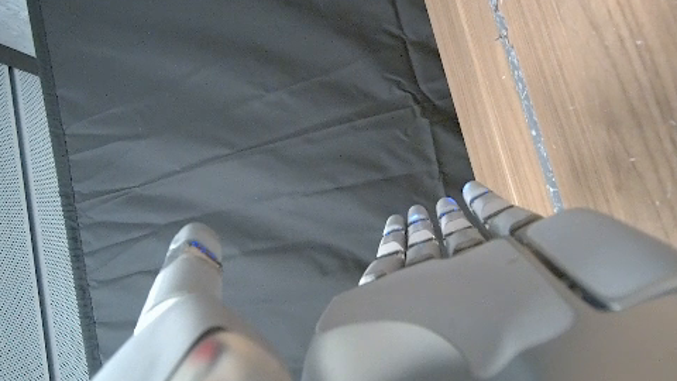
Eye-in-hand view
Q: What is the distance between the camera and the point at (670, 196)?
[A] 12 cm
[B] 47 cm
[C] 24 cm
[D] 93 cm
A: A
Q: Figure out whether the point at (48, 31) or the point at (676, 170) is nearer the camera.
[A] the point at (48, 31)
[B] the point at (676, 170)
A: B
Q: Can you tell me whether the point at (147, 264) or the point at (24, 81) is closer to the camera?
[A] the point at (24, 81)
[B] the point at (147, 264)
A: B
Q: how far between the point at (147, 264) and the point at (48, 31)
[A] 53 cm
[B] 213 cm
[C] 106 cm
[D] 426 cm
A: A
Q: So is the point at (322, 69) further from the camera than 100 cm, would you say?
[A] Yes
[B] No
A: B
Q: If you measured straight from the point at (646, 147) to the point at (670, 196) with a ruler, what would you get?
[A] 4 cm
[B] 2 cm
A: B
